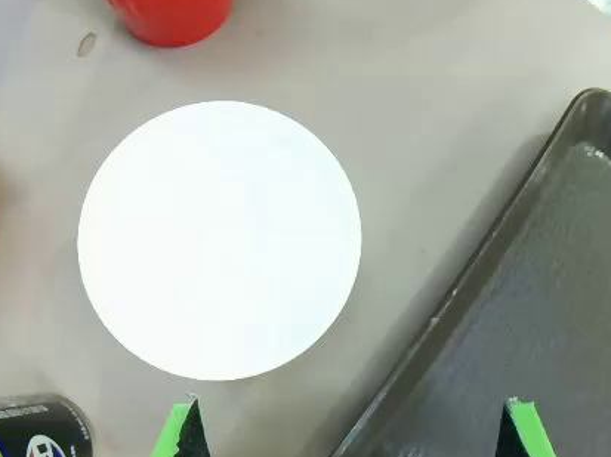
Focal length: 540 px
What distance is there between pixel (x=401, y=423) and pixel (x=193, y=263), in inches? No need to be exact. 5 inches
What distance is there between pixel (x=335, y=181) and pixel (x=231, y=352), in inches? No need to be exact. 3 inches
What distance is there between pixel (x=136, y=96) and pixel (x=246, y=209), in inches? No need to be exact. 4 inches
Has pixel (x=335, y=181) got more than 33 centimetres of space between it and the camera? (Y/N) N
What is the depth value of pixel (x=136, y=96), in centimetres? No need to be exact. 27 centimetres
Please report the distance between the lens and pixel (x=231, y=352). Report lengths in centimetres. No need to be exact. 20 centimetres
